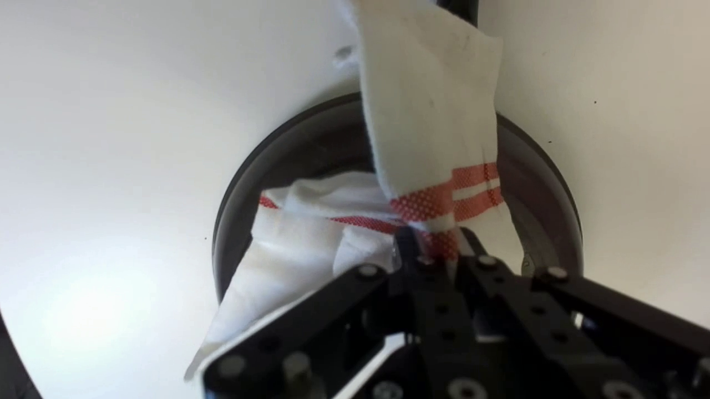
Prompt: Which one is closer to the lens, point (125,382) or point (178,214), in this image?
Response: Point (178,214)

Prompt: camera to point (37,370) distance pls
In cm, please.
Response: 40.8 cm

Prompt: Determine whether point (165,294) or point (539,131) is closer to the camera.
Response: Point (539,131)

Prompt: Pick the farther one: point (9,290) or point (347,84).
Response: Point (9,290)

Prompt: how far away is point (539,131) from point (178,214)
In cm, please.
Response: 31.2 cm

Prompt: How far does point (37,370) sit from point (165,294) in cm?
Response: 16.6 cm

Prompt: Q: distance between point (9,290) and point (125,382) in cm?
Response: 13.8 cm

